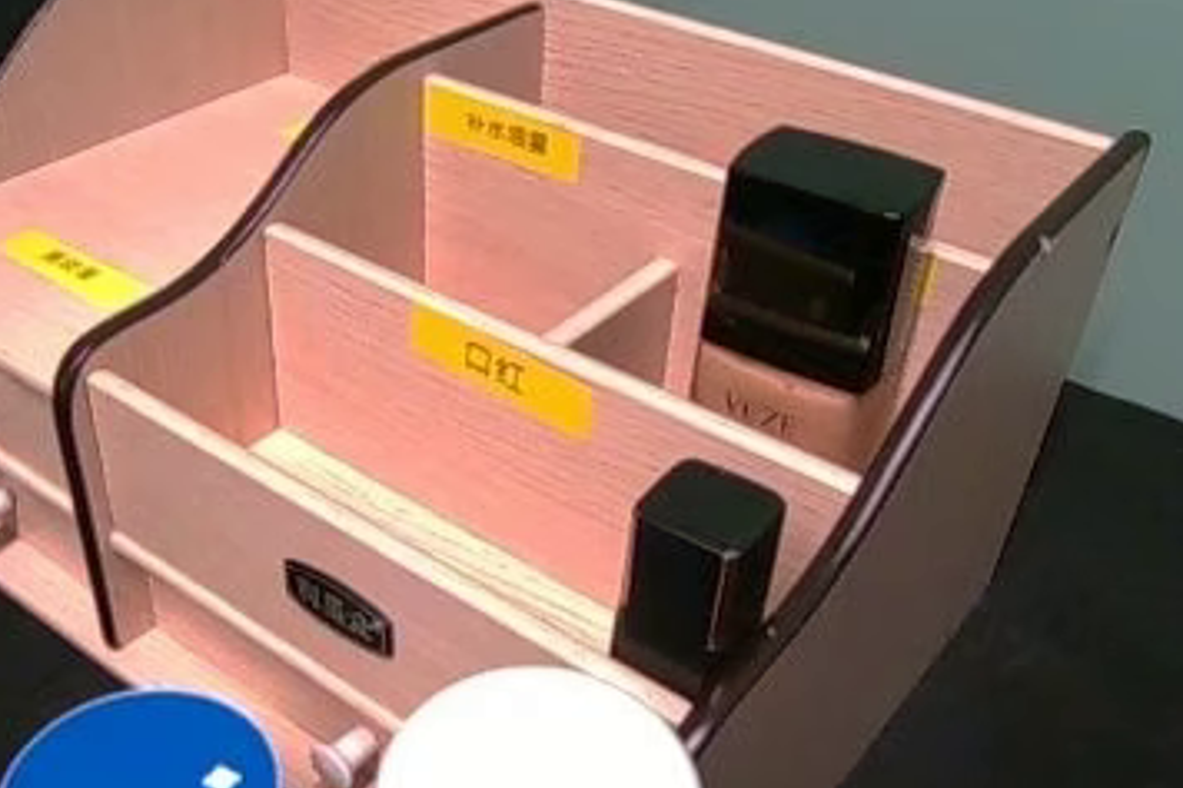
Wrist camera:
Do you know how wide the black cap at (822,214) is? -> Maybe 3.7 centimetres.
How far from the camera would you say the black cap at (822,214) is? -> Approximately 24.7 centimetres.
